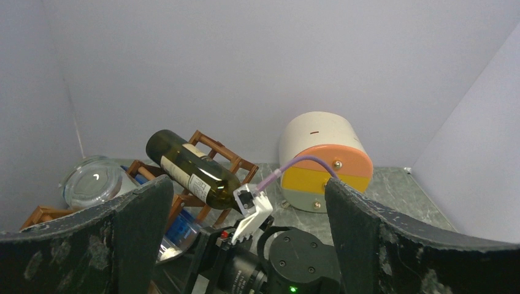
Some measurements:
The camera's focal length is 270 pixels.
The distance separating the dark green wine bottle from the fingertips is 35.8 cm.
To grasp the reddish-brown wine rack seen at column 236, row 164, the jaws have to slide left.
